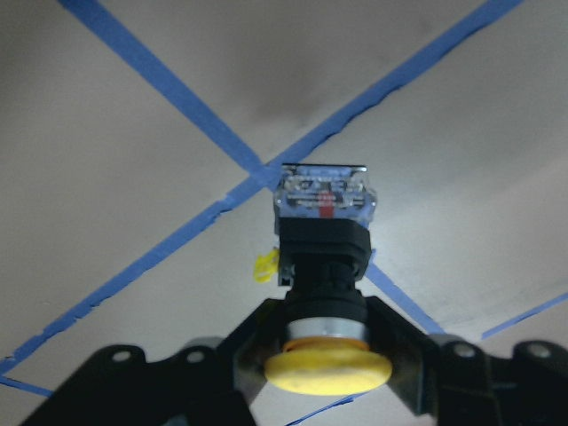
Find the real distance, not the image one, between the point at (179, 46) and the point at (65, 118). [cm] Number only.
5.6

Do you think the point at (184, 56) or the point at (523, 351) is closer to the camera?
point at (523, 351)

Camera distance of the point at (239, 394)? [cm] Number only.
8.7

